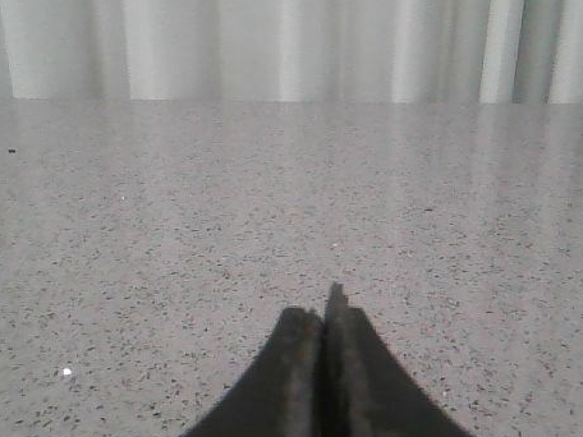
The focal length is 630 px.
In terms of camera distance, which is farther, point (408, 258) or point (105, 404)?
point (408, 258)

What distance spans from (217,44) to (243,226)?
1.336 ft

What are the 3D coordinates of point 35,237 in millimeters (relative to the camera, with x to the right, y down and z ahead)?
(-154, 11, 389)

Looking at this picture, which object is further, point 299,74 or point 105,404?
point 299,74

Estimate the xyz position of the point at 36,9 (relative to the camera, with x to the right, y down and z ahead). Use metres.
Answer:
(-0.282, -0.232, 0.714)

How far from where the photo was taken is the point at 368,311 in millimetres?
311

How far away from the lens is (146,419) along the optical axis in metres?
0.24

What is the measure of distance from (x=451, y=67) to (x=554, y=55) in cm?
12.0

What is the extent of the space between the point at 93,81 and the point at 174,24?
0.416ft

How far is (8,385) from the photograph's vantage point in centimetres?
25.7

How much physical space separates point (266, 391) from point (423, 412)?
0.02 meters

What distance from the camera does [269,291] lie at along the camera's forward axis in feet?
1.05

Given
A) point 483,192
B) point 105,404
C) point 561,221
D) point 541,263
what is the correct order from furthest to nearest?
point 483,192
point 561,221
point 541,263
point 105,404

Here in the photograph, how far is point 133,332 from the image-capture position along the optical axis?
0.29 m

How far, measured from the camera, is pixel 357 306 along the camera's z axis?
307 mm

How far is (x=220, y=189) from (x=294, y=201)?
59 mm

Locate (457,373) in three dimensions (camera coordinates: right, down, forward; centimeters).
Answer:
(6.8, 6.4, 25.5)

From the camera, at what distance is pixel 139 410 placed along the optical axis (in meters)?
0.24

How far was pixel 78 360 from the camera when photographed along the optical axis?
0.27m

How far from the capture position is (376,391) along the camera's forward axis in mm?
86

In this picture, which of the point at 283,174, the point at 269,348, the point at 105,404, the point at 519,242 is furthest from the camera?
the point at 283,174

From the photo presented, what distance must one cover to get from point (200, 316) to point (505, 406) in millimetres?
142

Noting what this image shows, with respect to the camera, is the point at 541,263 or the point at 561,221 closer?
the point at 541,263
